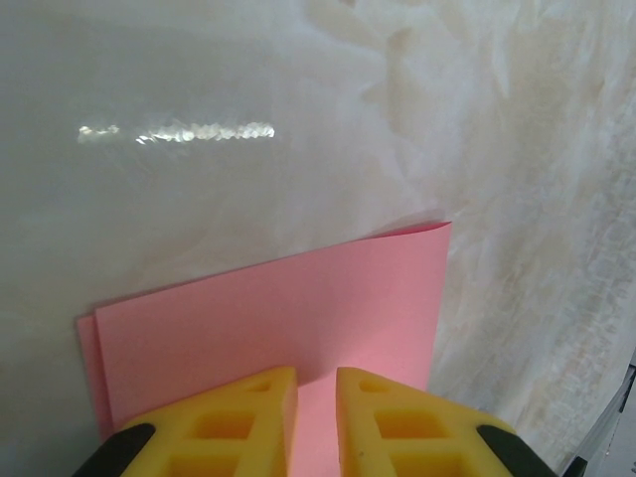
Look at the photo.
Query: Report the horizontal and vertical correction that brings the gripper in line with the pink sheet at pixel (354, 303). Answer in a sentence.
Result: To line the gripper up with the pink sheet at pixel (354, 303), it should move 0.4 inches right and 0.6 inches up.
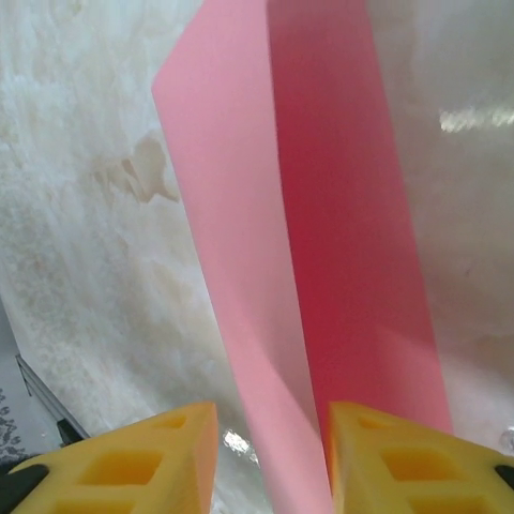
Query: Report the horizontal and vertical correction that brings the gripper in line with the pink sheet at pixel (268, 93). Answer in a sentence.
Result: To line the gripper up with the pink sheet, it should move 0.0 inches left and 2.5 inches up.
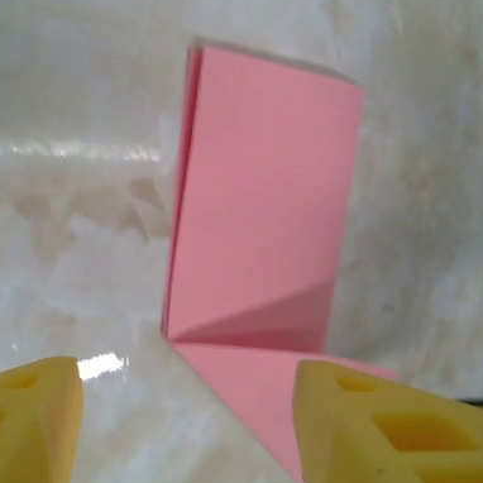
Query: Report the horizontal and vertical correction that brings the gripper in line with the paper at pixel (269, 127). Answer in a sentence.
Result: To line the gripper up with the paper, it should move 1.2 inches right and 0.5 inches up.
